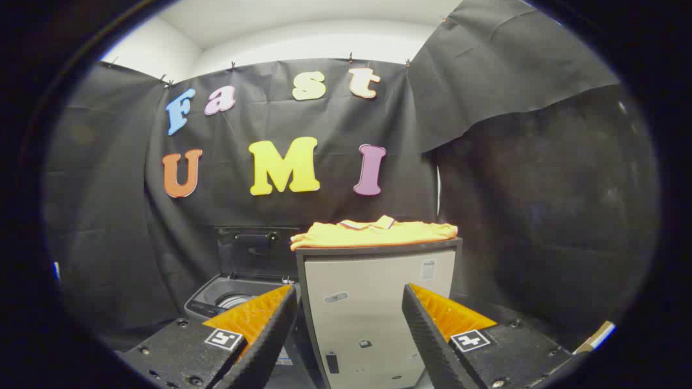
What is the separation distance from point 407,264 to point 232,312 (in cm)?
40.1

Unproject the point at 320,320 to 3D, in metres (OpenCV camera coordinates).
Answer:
(-0.065, 0.346, 0.412)

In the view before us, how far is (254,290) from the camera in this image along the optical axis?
642 millimetres

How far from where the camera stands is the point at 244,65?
1.005m

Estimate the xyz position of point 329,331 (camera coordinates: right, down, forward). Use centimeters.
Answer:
(-4.7, 38.8, 41.1)

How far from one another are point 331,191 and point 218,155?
685mm

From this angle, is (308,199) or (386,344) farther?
(308,199)

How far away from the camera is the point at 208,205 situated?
981mm

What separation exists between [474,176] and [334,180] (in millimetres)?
668

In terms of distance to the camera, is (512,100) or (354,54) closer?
(512,100)

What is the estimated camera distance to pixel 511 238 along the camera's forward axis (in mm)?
576

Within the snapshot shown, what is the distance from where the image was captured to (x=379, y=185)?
42.67 inches

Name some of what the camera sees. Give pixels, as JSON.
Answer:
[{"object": "black cloth wall", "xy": [116, 229]}]

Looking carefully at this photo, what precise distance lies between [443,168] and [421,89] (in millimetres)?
545

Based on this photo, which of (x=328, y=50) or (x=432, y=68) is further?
(x=328, y=50)

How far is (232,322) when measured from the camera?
0.078m

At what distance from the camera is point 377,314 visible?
416mm

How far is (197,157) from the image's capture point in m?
0.969
